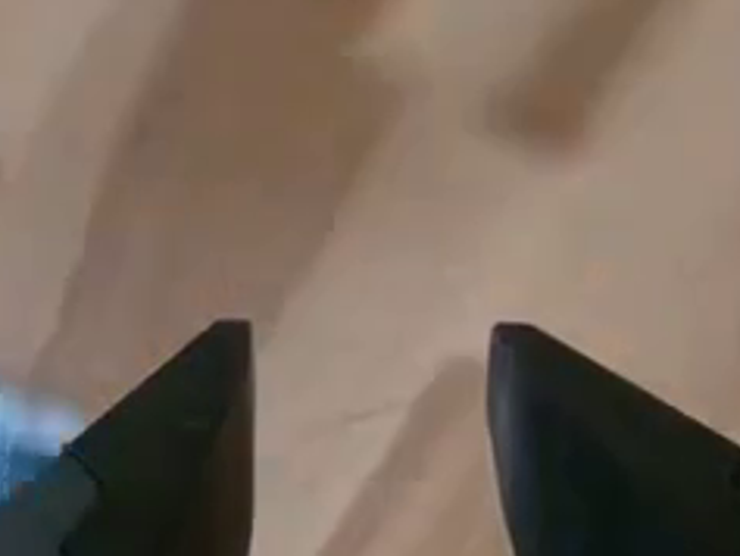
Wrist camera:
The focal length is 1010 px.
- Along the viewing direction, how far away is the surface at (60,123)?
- 18.1 centimetres
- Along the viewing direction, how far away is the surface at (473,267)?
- 19.5 centimetres
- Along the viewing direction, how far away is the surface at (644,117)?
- 18.9 centimetres
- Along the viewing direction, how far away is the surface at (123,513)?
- 6.5 centimetres
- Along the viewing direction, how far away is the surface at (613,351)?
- 20.2 centimetres
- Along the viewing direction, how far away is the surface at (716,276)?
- 19.9 centimetres
